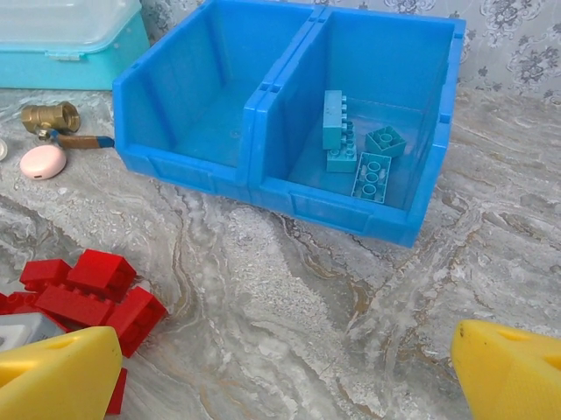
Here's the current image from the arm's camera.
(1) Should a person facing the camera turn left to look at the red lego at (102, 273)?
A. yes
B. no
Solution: B.
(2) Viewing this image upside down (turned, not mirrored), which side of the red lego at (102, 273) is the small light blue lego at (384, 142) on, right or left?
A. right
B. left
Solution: B.
